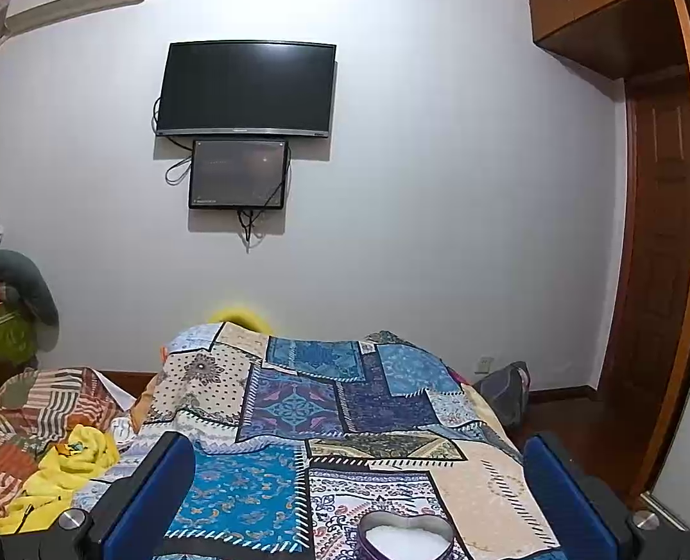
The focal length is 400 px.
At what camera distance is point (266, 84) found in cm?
146.2

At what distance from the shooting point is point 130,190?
58.68 inches

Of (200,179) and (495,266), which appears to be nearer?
(200,179)

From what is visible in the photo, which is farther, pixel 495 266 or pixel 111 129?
pixel 495 266

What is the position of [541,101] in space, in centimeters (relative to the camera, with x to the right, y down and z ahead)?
(101.0, -96.9, 174.4)

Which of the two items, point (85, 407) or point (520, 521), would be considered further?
point (85, 407)

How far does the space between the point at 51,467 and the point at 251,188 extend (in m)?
1.240

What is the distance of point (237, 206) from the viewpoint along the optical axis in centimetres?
153.4

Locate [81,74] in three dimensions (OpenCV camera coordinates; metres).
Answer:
(-1.227, -0.999, 1.354)

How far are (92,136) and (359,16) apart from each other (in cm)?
131.1

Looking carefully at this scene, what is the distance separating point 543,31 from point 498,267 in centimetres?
132.9

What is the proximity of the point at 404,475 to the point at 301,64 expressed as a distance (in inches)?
61.34

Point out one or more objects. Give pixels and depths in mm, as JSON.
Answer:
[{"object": "heart-shaped purple tin", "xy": [405, 550], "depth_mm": 311}, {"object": "patchwork bedspread", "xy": [243, 488], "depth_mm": 431}]

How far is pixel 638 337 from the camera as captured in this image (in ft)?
5.490

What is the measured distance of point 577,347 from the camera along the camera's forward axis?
78.84 inches

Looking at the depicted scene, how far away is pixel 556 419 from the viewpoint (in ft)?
5.928

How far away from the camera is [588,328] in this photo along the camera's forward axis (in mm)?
1993

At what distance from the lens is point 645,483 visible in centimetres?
94.0
